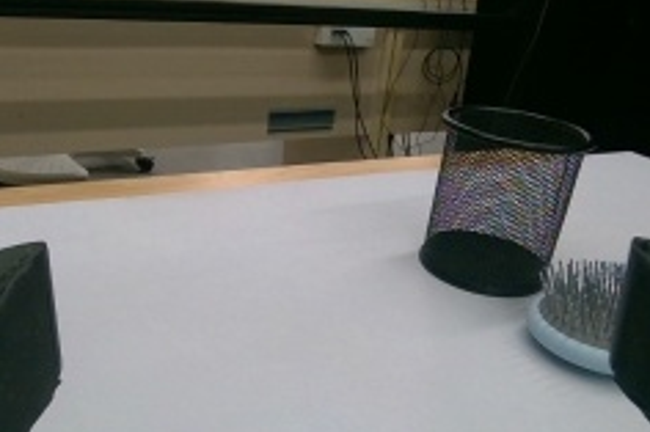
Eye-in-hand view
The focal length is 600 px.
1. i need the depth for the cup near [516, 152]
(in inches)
Maybe 12.8in.
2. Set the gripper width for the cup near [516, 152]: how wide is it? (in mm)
Approximately 74mm.
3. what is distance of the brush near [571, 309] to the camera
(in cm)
Its depth is about 31.7cm.
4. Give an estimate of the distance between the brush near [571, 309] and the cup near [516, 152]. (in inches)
I get 3.5in.
